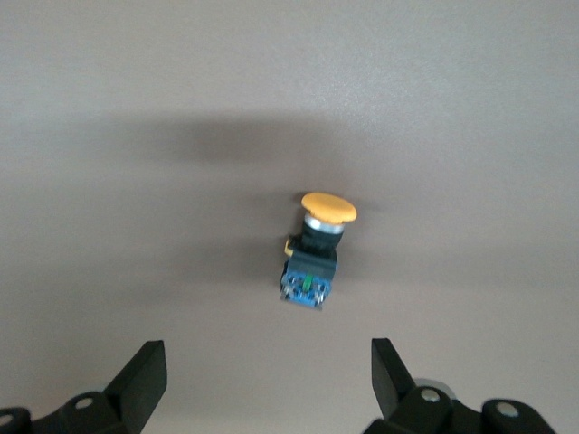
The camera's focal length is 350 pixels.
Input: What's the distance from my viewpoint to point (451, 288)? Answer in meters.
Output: 0.280 m
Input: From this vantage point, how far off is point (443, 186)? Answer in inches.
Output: 10.1 in
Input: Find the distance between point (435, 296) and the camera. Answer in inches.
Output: 11.1 in
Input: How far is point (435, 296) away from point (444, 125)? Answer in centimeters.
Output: 13.4 cm
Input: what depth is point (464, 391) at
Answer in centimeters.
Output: 30.8 cm
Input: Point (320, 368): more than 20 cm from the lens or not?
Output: yes
